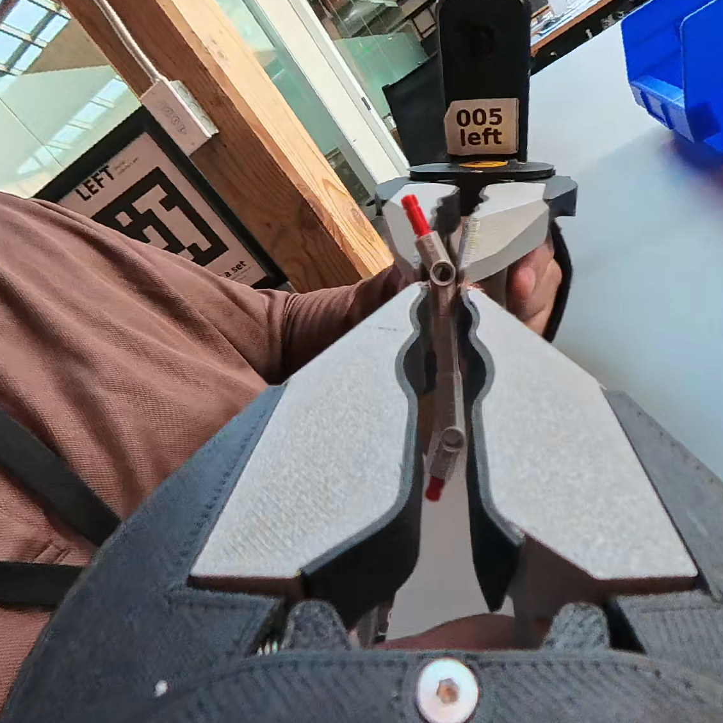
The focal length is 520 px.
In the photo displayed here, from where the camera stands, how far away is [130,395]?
0.321 meters

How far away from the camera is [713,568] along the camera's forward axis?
0.060m

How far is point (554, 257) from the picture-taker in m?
0.279

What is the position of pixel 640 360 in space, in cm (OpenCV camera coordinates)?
(13.6, -0.1, 22.9)

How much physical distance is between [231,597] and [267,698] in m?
0.016

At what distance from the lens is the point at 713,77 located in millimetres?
288

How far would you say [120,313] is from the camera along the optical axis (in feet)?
1.181

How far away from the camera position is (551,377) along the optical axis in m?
0.094

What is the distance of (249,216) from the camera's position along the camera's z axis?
1.085m

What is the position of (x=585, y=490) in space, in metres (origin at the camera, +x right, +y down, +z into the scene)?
(0.033, 0.019, 0.072)

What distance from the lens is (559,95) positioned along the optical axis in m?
0.943

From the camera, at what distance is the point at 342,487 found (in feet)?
0.256

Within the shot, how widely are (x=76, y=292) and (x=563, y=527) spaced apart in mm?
350

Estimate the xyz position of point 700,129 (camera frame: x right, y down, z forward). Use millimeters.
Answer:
(230, -157, 307)
